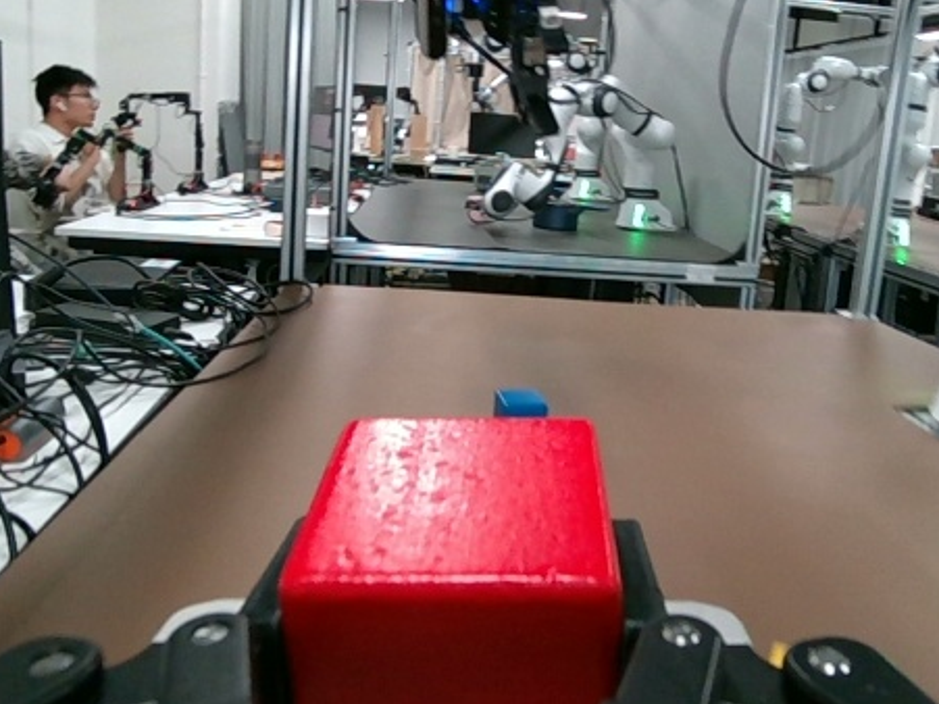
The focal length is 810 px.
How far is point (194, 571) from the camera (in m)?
0.59
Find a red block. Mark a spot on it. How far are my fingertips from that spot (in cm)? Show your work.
Where the fingertips would meet: at (466, 559), depth ~ 16.4 cm
Red block: at (452, 580), depth ~ 11.8 cm
Ahead = object depth - fingertip depth = 11.8 - 16.4 = -4.6 cm
Right of the fingertips ~ 0.1 cm
Down from the fingertips ~ -1.4 cm
Distance = sqrt(ahead**2 + right**2 + down**2) = sqrt((-4.6)**2 + 0.1**2 + (-1.4)**2) = 4.8 cm
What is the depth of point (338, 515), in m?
0.13
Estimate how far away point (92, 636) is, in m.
0.51
